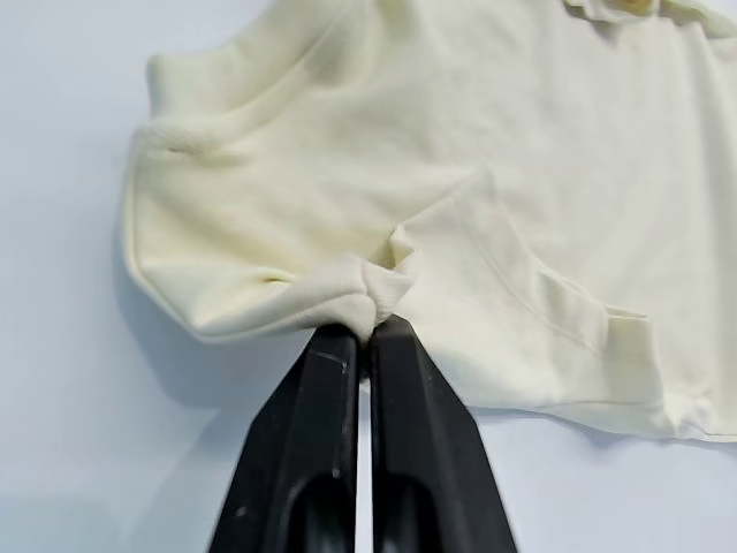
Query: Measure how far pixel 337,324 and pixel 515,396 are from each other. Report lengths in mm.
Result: 103 mm
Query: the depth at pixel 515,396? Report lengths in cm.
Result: 14.5 cm
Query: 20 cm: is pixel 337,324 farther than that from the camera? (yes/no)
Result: No
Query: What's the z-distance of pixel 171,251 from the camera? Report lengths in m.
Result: 0.100 m
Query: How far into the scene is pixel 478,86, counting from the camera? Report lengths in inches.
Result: 6.4 in
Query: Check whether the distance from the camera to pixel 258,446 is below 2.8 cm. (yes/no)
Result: No
